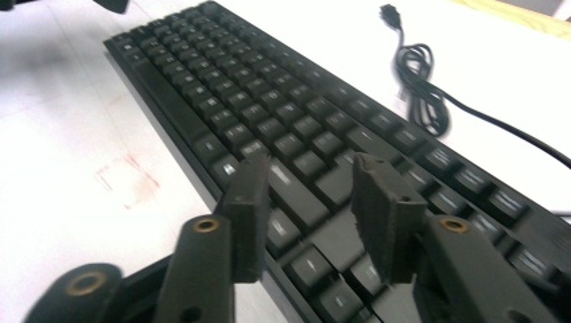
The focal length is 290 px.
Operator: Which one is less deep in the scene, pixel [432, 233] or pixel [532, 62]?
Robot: Pixel [432, 233]
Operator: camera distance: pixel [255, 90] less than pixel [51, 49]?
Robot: Yes
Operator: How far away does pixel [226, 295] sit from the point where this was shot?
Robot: 0.051 metres
